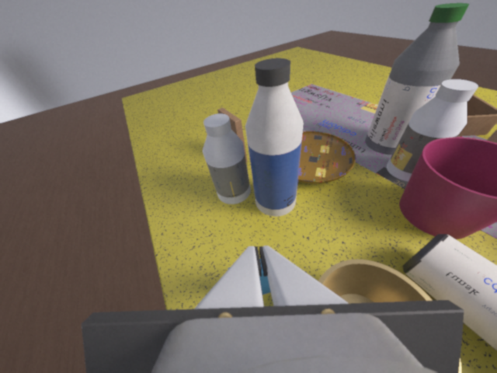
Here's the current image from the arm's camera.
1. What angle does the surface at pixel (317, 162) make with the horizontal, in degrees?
Around 0°
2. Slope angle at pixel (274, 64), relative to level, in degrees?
Around 1°
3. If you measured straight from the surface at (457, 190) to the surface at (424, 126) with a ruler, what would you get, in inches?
Around 3.8 inches
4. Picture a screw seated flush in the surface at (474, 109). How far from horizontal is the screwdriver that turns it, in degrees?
Around 0°
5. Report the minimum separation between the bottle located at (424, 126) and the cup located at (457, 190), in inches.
Around 0.3 inches
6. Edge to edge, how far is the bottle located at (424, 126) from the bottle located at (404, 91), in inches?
Around 0.4 inches
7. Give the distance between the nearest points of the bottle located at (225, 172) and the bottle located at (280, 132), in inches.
Around 0.5 inches
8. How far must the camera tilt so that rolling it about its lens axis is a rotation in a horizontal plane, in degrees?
Around 44°
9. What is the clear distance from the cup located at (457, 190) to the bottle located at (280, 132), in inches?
Around 4.9 inches
